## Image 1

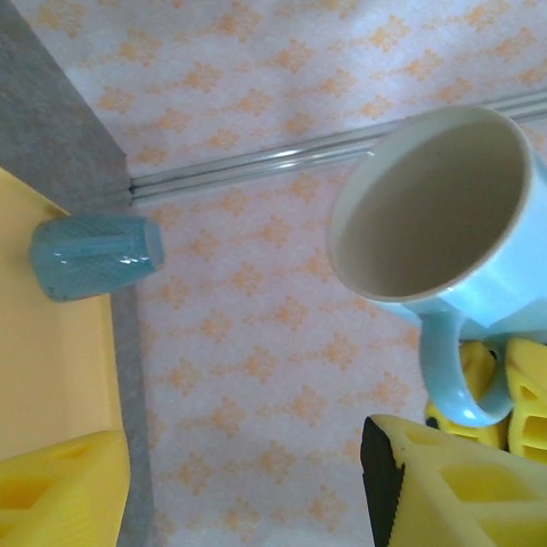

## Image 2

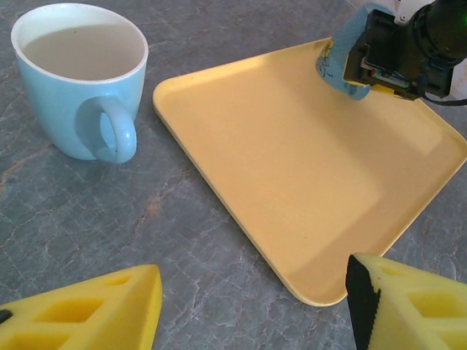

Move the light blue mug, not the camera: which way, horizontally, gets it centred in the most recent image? right
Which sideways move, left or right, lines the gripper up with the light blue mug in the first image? right
